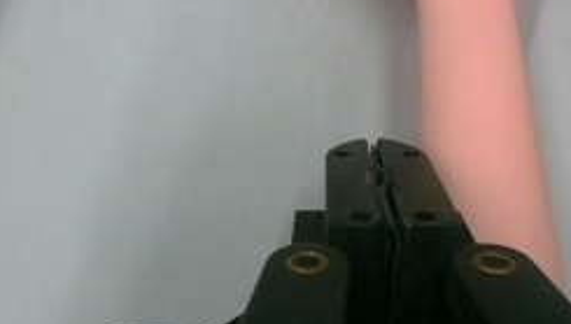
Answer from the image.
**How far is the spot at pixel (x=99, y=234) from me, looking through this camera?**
Somewhere near 13 cm.

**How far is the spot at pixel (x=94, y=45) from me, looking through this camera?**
Somewhere near 14 cm.

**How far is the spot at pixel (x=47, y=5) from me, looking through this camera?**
Somewhere near 15 cm.

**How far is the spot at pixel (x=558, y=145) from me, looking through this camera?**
Somewhere near 11 cm.

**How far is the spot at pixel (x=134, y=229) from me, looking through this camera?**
Somewhere near 13 cm.

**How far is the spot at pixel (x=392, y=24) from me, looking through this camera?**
Somewhere near 13 cm.

